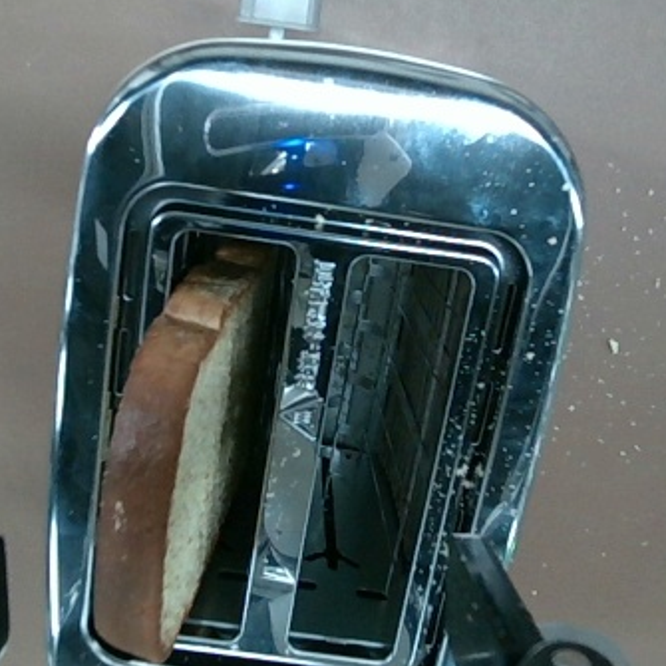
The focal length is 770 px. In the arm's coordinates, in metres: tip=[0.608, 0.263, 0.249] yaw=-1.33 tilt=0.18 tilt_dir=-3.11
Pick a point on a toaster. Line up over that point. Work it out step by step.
Toaster: pixel (311, 396)
Going straight down, the gripper lands at: (255, 383)
Gap right in the picture ~ 0.018 m
Gap up in the picture ~ 0.003 m
Picture right, in the arm's axes = (cos(yaw), sin(yaw)) = (cos(-1.33), sin(-1.33)) = (0.238, -0.971)
Picture up, in the arm's axes = (-sin(yaw), cos(yaw)) = (0.971, 0.238)
Move = gap right * picture right + gap up * picture up = 0.018 * (0.238, -0.971) + 0.003 * (0.971, 0.238) = (0.007, -0.017) m
New position = tip + move = (0.608, 0.263) + (0.007, -0.017) = (0.615, 0.246) m
Distance to move = sqrt(0.007**2 + (-0.017)**2) = 0.018 m
Lined up already (within 0.02 m)? 0.018 < 0.02, so yes
